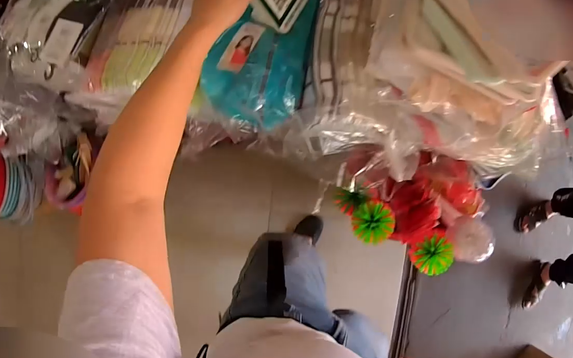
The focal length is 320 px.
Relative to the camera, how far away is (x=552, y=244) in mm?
1091

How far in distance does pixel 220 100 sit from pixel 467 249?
49.1 centimetres

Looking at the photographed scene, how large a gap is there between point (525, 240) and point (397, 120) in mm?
1142

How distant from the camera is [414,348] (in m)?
1.157

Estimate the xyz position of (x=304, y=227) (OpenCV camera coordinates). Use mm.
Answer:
(73, 198, 1296)

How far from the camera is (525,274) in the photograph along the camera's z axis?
110.0cm

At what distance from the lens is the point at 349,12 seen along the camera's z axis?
44.0cm

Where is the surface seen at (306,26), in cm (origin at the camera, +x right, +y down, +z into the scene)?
(2.4, -23.7, 45.2)

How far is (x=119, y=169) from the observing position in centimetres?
25.9

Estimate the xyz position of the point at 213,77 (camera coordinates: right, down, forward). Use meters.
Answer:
(-0.104, -0.144, 0.425)

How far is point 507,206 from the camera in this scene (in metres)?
1.150

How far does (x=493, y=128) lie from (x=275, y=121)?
1.098 ft

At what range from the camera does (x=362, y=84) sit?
44.7cm

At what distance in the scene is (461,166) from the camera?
0.559m

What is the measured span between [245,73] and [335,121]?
0.146m

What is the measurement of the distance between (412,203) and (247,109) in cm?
40.2

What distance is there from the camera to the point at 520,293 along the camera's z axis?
1.087 meters
